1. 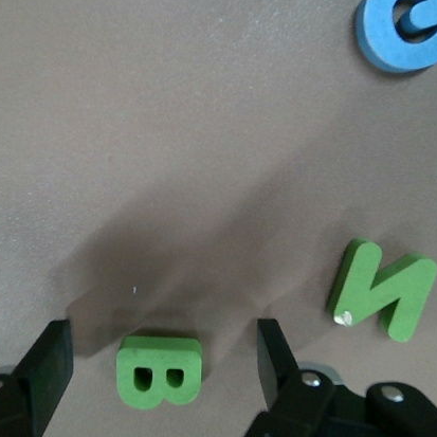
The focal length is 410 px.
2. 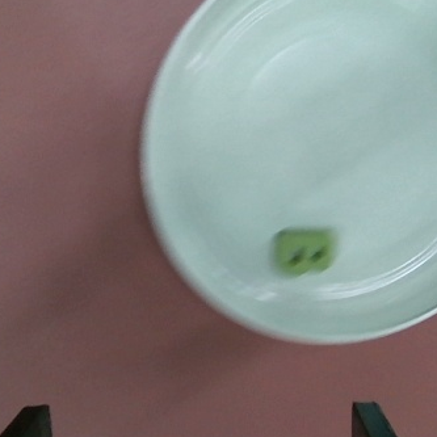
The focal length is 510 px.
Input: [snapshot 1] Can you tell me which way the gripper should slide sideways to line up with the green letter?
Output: right
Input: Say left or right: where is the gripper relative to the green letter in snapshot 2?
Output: left
